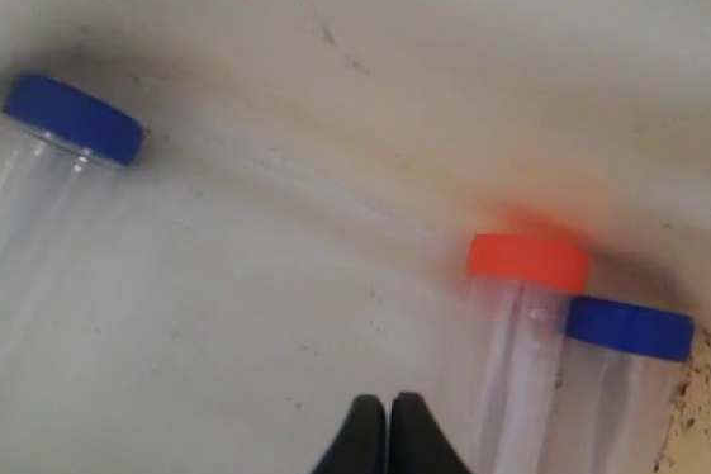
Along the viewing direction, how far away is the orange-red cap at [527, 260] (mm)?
178 mm.
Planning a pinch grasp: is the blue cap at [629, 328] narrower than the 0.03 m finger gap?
Yes.
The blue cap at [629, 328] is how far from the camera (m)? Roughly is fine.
0.18 m.
